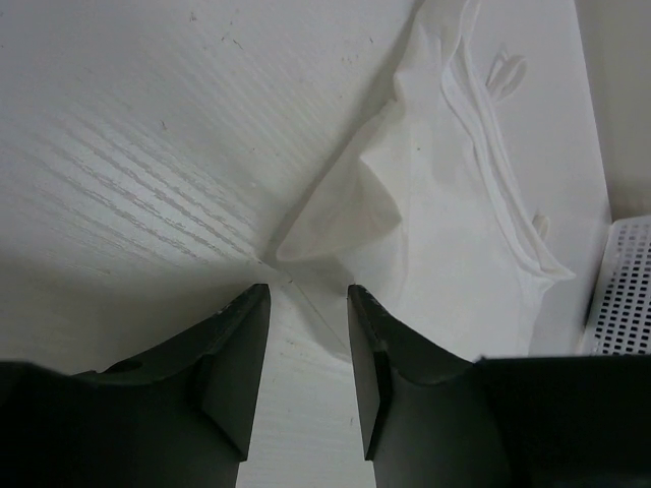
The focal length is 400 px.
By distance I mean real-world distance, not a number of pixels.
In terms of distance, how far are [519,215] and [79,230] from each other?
13.09 inches

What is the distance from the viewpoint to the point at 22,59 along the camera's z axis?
9.4 cm

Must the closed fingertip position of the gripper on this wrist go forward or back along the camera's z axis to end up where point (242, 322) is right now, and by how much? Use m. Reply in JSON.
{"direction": "back", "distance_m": 0.042}

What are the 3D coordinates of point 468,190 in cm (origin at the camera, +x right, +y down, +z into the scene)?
(10.2, -4.0, 26.8)

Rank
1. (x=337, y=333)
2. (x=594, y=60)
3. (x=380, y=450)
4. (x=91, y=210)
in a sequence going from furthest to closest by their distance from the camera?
(x=594, y=60)
(x=337, y=333)
(x=91, y=210)
(x=380, y=450)

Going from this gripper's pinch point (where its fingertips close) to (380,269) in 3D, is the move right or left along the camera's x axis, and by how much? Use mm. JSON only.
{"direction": "right", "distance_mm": 34}

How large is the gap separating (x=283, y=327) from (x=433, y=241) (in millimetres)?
122

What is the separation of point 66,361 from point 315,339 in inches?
3.93

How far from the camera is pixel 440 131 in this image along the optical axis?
0.231 meters

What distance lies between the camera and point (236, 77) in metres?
0.134

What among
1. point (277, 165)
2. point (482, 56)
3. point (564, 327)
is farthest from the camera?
point (564, 327)

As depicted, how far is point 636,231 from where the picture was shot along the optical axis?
0.616 m

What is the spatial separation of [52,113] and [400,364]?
10.3cm

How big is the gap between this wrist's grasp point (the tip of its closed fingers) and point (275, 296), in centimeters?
1.7

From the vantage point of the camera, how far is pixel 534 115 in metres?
0.339

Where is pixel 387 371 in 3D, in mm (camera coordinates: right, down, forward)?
(13, 22, 72)

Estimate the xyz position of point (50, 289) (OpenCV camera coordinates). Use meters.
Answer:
(-0.071, 0.011, 0.104)

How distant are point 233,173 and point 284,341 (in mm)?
73

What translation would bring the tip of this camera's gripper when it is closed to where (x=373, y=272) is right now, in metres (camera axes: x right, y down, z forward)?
(0.031, -0.006, 0.035)

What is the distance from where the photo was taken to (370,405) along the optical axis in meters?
0.086

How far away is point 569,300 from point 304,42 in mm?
523

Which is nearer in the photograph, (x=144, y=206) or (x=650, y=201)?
(x=144, y=206)

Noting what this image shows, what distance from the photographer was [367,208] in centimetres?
18.4

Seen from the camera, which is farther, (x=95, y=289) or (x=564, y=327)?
(x=564, y=327)

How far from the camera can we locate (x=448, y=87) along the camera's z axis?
22.7cm

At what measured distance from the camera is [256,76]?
5.50 inches
